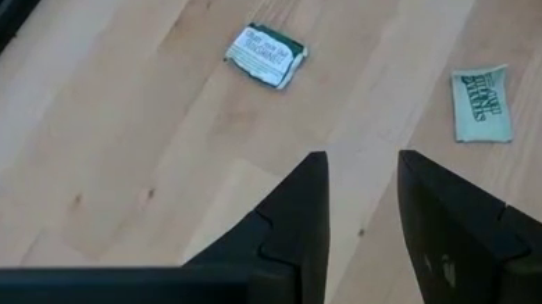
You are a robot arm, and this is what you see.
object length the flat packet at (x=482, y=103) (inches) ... 1.9
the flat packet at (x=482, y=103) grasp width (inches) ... 1.3
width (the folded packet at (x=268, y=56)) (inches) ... 1.9
